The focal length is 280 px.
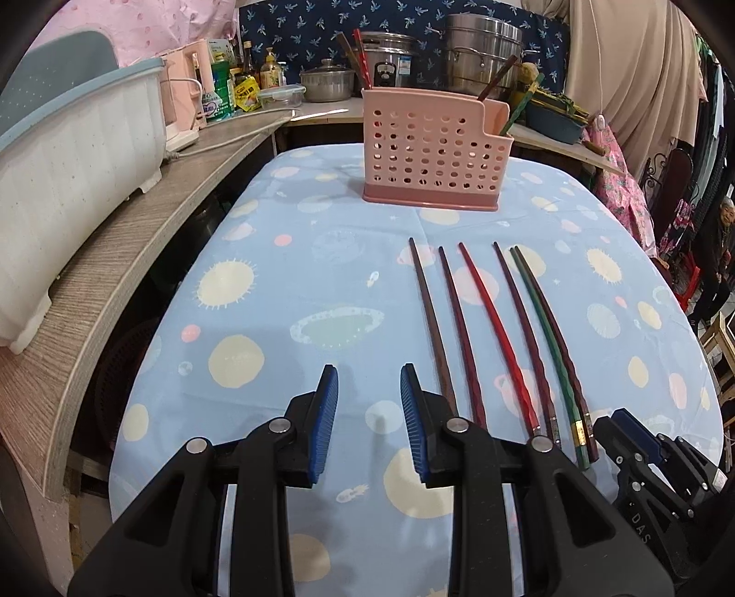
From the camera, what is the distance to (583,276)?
0.261 metres

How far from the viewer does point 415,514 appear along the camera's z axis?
0.129 m

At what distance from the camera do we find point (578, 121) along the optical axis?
564mm

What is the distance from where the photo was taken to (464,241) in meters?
0.295

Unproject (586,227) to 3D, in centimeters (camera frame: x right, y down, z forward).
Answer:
(34.1, -11.0, 33.4)

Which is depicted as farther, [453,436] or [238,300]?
[238,300]

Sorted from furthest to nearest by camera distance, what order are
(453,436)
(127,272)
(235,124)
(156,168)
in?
(235,124) → (156,168) → (127,272) → (453,436)

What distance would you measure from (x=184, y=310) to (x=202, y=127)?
0.578 m

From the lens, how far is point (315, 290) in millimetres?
248

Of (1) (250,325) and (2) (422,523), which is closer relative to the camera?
(2) (422,523)

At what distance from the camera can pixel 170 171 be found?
12.86 inches

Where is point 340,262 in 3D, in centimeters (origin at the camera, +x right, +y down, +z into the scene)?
(-2.7, -3.4, 27.2)

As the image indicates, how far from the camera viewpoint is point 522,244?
29.5 centimetres

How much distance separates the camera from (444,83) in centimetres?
74.8

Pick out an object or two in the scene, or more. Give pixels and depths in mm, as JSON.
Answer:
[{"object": "red chopstick", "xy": [496, 322], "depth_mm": 218}, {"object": "blue dotted tablecloth", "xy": [285, 294], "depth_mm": 244}, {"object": "wooden counter", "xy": [138, 257], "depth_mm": 186}, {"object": "pink perforated holder", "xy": [432, 152], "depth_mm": 291}]

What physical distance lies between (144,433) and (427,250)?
313 millimetres

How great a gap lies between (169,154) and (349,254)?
38.3cm

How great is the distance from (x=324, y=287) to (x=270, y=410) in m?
0.118
